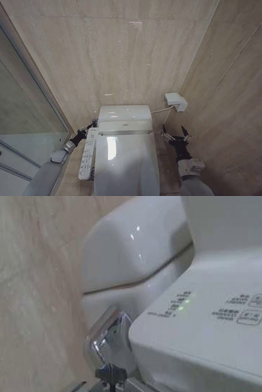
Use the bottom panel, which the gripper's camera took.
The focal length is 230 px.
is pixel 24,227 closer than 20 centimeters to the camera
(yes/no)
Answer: no
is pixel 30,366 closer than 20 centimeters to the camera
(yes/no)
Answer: no
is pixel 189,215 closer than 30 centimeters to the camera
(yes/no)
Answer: yes
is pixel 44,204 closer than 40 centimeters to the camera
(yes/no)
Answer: yes
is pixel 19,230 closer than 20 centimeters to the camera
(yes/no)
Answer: no
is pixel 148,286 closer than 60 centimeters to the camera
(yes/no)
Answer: yes
